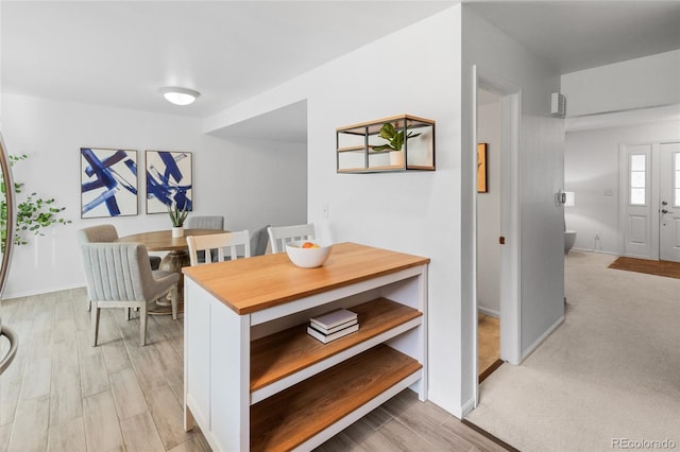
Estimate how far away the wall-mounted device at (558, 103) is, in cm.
301.4
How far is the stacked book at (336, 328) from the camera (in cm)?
185.0
